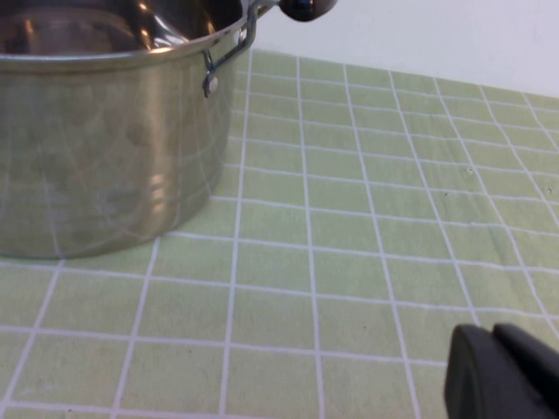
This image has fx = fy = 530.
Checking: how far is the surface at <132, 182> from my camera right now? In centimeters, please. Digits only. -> 28.3
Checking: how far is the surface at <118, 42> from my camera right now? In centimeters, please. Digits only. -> 41.8
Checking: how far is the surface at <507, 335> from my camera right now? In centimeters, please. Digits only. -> 10.8
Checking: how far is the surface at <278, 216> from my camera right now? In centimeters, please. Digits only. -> 36.7
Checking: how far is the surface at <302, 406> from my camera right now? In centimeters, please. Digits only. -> 27.0
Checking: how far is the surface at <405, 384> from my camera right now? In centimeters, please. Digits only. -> 29.1
